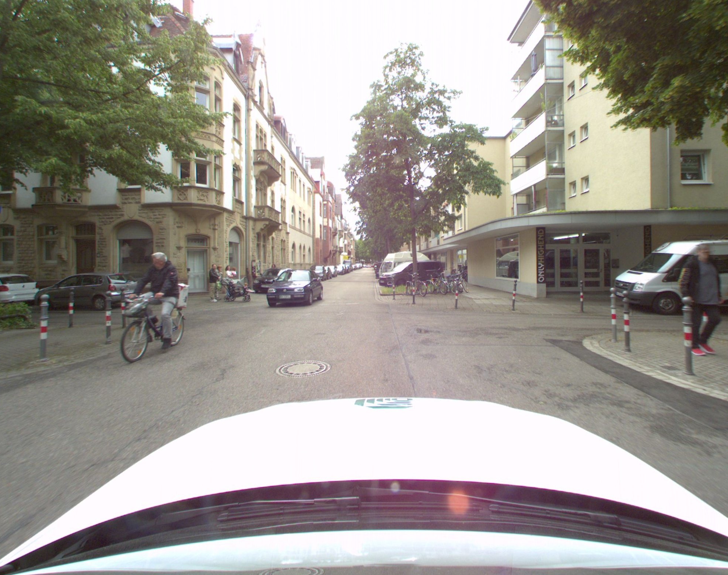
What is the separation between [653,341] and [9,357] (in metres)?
11.2

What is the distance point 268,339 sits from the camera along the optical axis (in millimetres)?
7212

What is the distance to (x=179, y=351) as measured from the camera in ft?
20.9

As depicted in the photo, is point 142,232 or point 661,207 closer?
point 661,207

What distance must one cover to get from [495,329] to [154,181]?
32.3 feet

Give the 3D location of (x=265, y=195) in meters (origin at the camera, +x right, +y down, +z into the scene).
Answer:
(-7.22, -6.70, 26.18)

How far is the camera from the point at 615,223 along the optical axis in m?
13.9

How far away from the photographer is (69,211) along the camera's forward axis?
60.1ft

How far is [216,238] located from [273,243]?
33.5 feet

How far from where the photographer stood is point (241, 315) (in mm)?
11344

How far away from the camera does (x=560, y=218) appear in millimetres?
12847

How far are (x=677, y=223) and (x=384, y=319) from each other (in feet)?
43.7

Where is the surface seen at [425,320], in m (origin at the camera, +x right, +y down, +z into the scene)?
(1.59, 0.82, 9.21)

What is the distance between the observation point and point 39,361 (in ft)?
19.6

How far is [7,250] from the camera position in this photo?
20301 mm

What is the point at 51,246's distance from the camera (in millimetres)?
19360

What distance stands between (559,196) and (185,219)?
20.6 metres

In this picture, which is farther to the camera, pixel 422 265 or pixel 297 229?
pixel 297 229

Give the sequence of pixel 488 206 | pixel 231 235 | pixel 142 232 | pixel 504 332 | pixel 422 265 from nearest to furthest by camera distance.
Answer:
pixel 504 332, pixel 142 232, pixel 231 235, pixel 422 265, pixel 488 206

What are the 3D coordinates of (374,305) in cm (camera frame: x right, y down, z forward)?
(39, 61, 1298)

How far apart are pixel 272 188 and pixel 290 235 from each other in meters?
6.87

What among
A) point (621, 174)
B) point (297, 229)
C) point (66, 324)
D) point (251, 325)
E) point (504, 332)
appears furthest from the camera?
point (297, 229)

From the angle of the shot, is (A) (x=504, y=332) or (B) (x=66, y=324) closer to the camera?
(A) (x=504, y=332)
